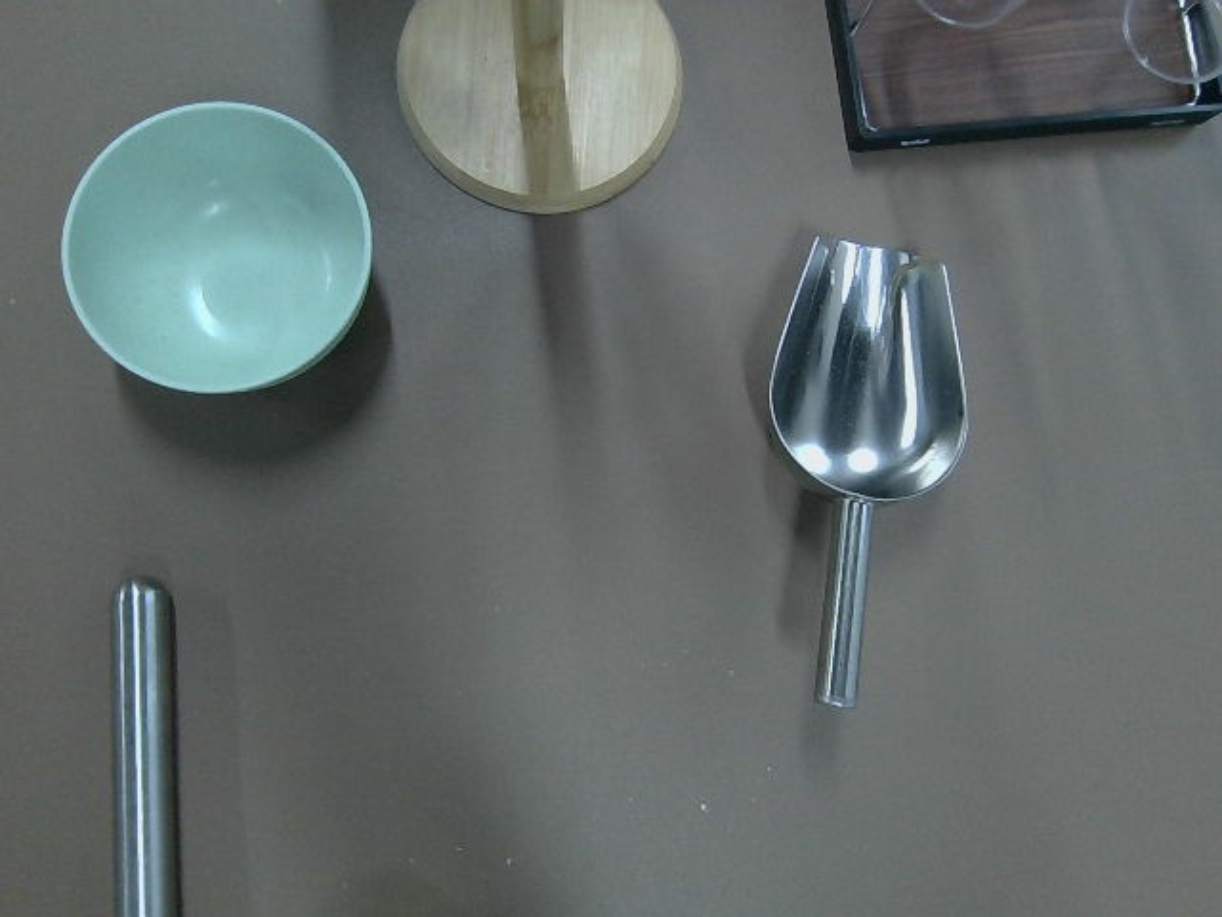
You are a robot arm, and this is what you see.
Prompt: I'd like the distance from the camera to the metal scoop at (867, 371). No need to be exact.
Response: 44 centimeters

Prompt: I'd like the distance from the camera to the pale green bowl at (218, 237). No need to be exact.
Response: 44 centimeters

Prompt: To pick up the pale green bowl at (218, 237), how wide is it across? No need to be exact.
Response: 13 centimeters

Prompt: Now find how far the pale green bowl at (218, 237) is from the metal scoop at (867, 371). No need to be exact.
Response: 33 centimeters

